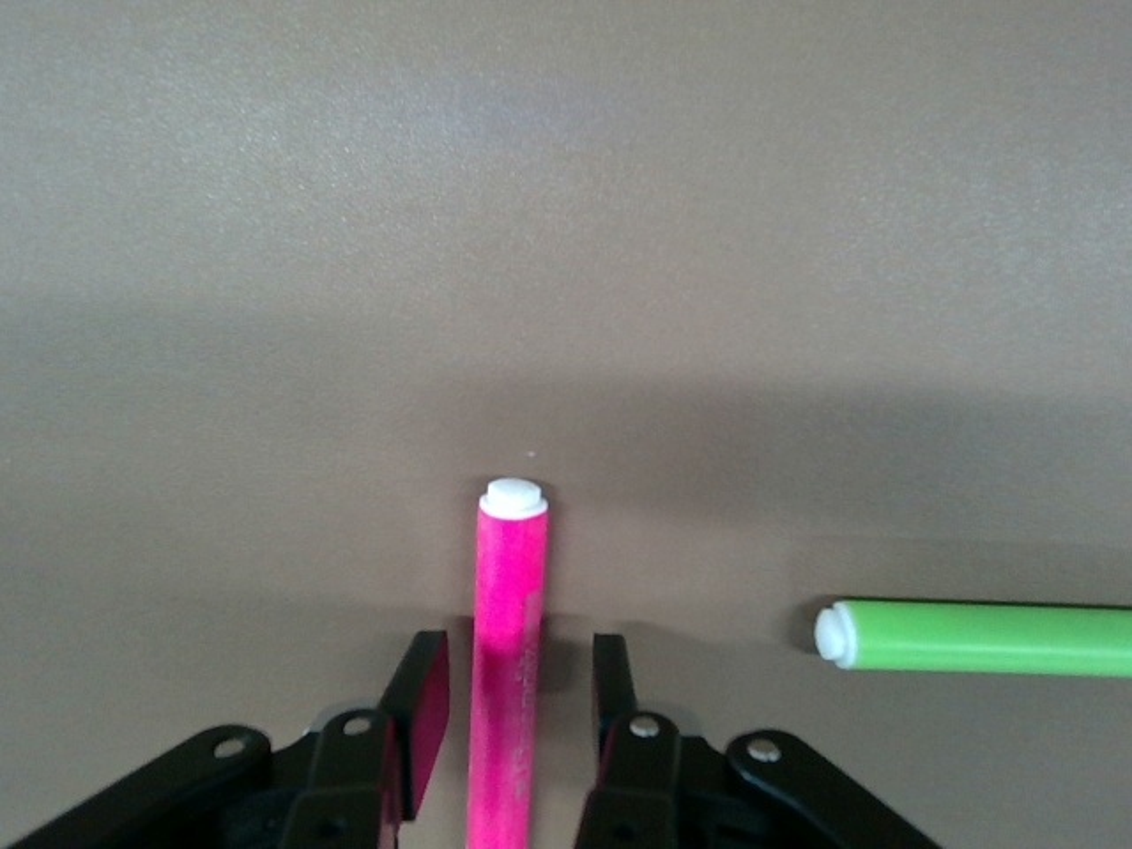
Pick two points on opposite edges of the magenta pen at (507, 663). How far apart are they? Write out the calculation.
Real size: about 1.5 cm
Endpoints: (473, 662), (539, 665)
Apparent size = sqrt((539 - 473)^2 + (665 - 662)^2) = 66 px
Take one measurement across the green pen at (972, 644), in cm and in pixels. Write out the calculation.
Real size: about 1.5 cm
Endpoints: (972, 672), (974, 603)
Apparent size = sqrt((974 - 972)^2 + (672 - 603)^2) = 69 px
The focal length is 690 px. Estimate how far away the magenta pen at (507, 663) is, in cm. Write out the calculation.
Distance from the camera = focal length * real size / apparent size = 690 * 1.5 / 66 = 15.7 cm
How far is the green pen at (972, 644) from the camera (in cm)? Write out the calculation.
Distance from the camera = focal length * real size / apparent size = 690 * 1.5 / 69 = 15.0 cm
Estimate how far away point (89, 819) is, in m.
0.094
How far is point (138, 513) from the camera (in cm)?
16.4
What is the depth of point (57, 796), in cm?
18.0
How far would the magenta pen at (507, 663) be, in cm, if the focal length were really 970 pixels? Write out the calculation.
Distance from the camera = focal length * real size / apparent size = 970 * 1.5 / 66 = 22.0 cm
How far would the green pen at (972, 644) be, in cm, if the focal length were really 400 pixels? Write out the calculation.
Distance from the camera = focal length * real size / apparent size = 400 * 1.5 / 69 = 8.7 cm
